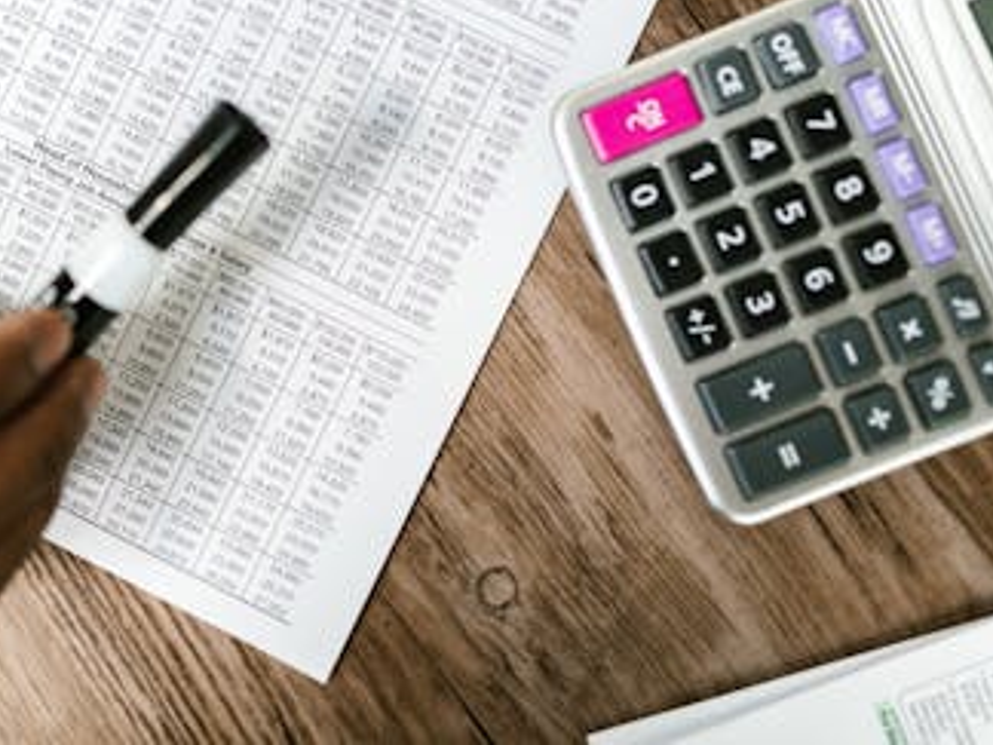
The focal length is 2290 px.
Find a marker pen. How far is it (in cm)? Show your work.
Position in the image: (151, 225)
Endpoints: (72, 354), (249, 118)
Apparent size = √((249 - 72)² + (354 - 118)²) = 295 px
Real size ≈ 6.8 cm
Depth = focal length × real size / apparent size = 2290 × 6.8 / 295 = 52.8 cm
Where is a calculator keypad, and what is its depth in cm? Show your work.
Position in the image: (798, 255)
Endpoints: (712, 47), (884, 458)
Apparent size = √((884 - 712)² + (458 - 47)²) = 446 px
Real size ≈ 10.4 cm
Depth = focal length × real size / apparent size = 2290 × 10.4 / 446 = 53.4 cm
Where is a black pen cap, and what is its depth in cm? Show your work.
Position in the image: (197, 176)
Endpoints: (142, 234), (249, 118)
Apparent size = √((249 - 142)² + (234 - 118)²) = 158 px
Real size ≈ 3.6 cm
Depth = focal length × real size / apparent size = 2290 × 3.6 / 158 = 52.2 cm
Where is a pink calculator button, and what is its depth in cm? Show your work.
Position in the image: (642, 118)
Endpoints: (589, 136), (694, 96)
Apparent size = √((694 - 589)² + (136 - 96)²) = 112 px
Real size ≈ 2.6 cm
Depth = focal length × real size / apparent size = 2290 × 2.6 / 112 = 53.2 cm
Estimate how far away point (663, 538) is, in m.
0.56
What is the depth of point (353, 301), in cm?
56.9
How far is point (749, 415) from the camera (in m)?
0.54
